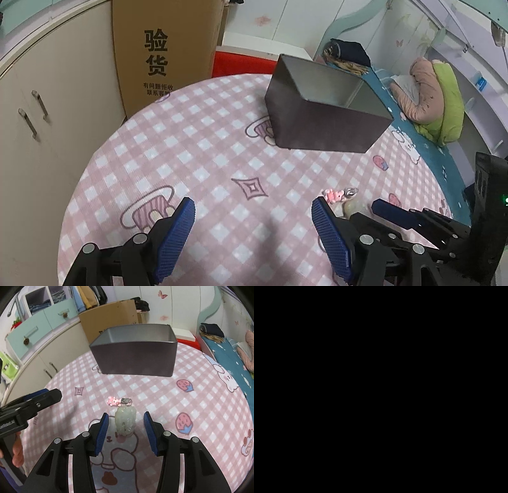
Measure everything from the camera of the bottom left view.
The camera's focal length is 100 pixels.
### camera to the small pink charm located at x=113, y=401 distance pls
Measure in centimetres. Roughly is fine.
15 centimeters

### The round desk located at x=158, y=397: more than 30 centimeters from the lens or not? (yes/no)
No

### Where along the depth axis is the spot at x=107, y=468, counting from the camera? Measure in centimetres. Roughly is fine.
10 centimeters

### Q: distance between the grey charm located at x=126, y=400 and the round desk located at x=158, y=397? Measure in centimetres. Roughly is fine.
5 centimeters

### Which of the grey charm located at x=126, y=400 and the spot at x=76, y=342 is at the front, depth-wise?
The grey charm located at x=126, y=400

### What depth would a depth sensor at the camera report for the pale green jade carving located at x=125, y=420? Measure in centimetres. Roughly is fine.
13 centimeters

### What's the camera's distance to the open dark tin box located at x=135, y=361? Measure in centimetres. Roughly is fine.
15 centimeters

